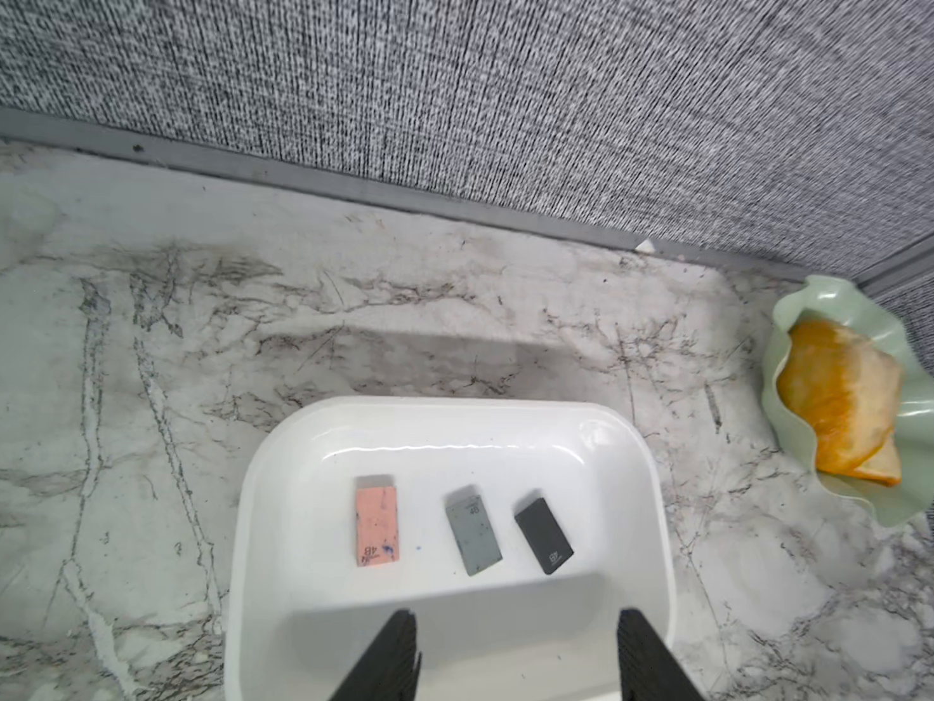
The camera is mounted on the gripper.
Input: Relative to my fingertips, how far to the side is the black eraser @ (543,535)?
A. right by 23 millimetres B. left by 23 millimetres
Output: A
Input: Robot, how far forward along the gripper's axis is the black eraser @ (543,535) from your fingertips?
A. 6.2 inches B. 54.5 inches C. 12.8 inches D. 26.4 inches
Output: A
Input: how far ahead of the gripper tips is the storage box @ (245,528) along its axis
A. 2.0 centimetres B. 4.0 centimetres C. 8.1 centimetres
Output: C
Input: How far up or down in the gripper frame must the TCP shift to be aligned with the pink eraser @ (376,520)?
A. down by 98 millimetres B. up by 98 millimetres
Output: A
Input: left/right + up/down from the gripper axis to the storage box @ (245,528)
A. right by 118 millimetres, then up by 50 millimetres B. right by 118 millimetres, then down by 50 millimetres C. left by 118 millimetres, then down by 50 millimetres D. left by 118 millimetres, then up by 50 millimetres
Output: C
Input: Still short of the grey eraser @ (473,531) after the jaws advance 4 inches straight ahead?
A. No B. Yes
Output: B
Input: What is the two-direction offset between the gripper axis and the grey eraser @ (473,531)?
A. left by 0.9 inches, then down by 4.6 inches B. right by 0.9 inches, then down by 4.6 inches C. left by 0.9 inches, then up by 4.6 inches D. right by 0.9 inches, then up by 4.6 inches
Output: A
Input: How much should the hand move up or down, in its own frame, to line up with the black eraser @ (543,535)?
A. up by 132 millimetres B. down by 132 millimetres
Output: B
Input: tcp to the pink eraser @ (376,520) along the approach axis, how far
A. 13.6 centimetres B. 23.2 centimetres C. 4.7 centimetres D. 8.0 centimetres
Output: A
